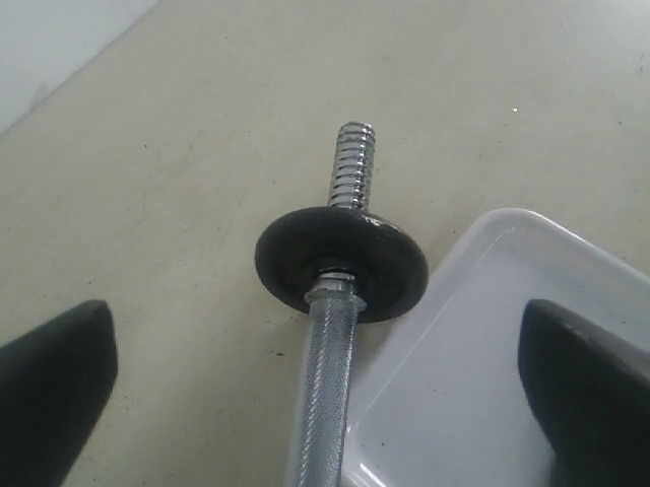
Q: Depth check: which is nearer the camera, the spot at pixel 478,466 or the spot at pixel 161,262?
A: the spot at pixel 478,466
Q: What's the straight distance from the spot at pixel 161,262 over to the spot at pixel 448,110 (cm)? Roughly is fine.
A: Somewhere around 23 cm.
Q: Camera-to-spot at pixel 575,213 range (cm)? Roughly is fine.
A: Estimated at 32 cm.
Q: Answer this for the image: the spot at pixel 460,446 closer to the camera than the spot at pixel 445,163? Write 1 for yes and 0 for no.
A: 1
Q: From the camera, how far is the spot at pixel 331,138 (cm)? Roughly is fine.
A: The depth is 37 cm.
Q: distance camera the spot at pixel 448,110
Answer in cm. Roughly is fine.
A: Roughly 37 cm.
